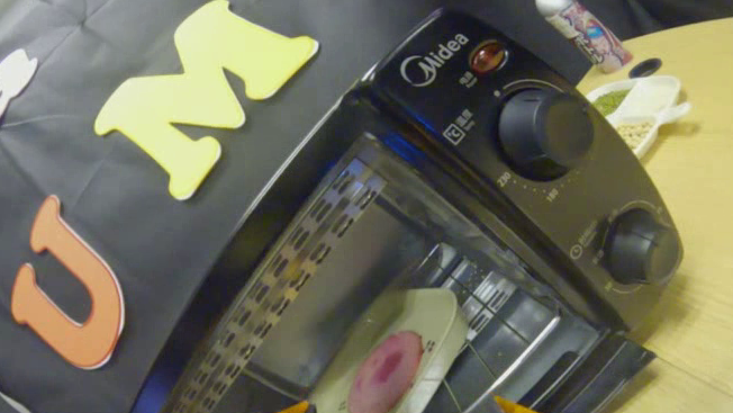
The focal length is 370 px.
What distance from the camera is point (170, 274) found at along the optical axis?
533 mm

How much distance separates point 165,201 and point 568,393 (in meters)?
0.599

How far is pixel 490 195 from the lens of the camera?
0.124m

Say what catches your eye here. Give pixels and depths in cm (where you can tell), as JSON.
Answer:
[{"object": "compartment tray", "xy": [639, 107], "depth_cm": 28.8}, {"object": "black electric oven", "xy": [455, 191], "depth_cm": 12.9}, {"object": "bottle", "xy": [573, 26], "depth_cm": 38.6}, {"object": "pink food", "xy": [385, 374]}, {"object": "white plate", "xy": [434, 322]}]

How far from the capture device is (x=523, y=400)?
150mm

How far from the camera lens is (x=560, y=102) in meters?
0.104

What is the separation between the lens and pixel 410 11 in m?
0.559

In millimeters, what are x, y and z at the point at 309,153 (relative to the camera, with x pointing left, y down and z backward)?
(20, -21, -124)

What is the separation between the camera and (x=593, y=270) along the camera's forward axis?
0.133 meters

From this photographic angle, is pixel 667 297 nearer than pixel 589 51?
Yes

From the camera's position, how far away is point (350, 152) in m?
0.128

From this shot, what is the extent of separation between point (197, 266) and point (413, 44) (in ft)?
1.776

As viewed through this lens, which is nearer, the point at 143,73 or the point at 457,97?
the point at 457,97

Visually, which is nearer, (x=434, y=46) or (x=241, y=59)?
(x=434, y=46)

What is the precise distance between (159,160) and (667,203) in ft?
2.168

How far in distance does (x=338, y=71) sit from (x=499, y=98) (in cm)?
49.0

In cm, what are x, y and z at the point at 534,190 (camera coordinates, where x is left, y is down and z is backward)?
(-6.2, -0.8, -12.4)

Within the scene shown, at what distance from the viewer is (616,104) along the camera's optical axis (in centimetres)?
33.1
